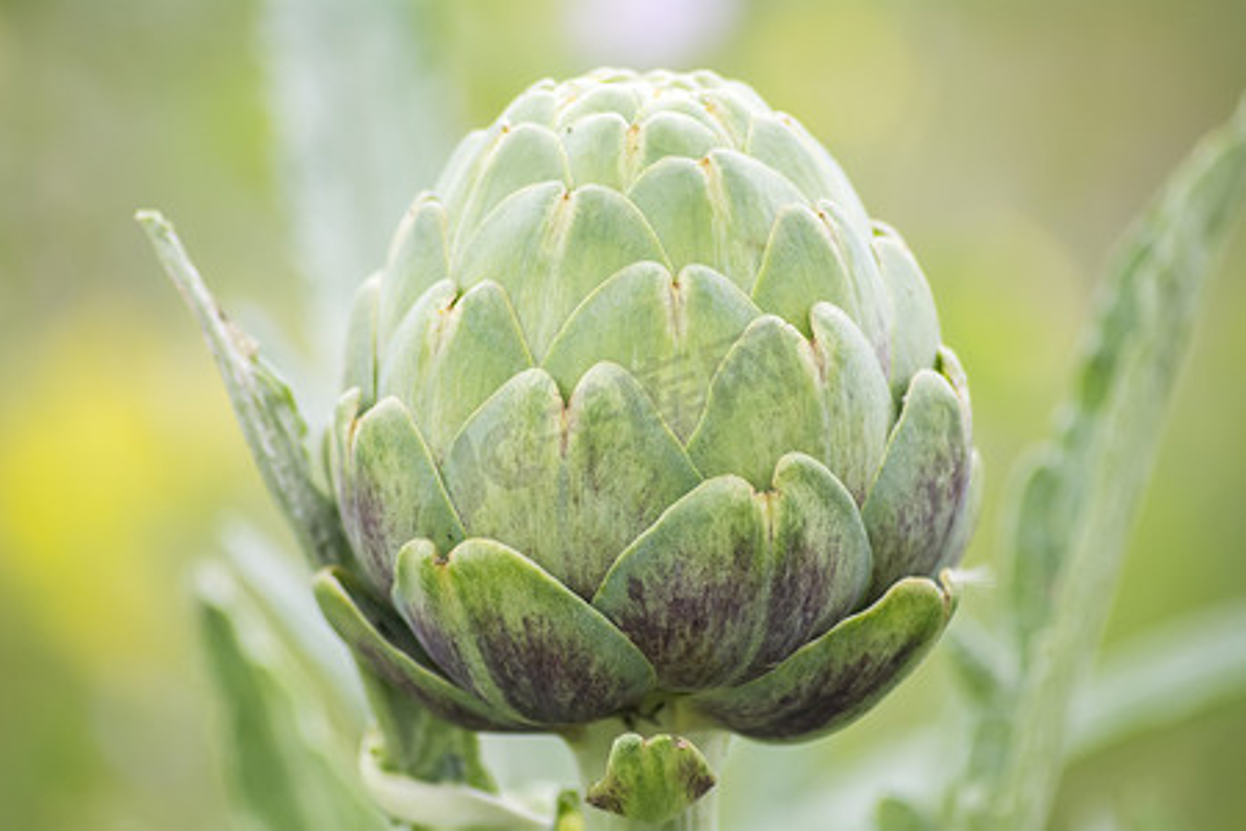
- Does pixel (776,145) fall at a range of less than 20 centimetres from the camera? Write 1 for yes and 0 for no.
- 0
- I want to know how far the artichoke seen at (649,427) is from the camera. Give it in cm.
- about 33.8 centimetres
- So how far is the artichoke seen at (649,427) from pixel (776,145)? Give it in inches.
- about 2.0 inches
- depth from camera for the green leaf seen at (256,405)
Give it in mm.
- about 368 millimetres
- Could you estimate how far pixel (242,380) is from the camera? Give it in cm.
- about 36.8 centimetres
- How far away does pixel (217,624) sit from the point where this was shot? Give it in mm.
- about 463 millimetres
